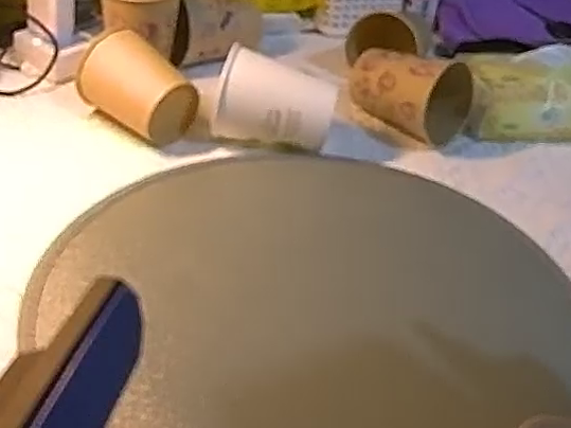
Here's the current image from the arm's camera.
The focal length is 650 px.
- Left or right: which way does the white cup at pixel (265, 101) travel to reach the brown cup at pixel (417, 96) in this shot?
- right
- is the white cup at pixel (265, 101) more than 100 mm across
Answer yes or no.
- no
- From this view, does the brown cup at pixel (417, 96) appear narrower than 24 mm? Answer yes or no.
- no
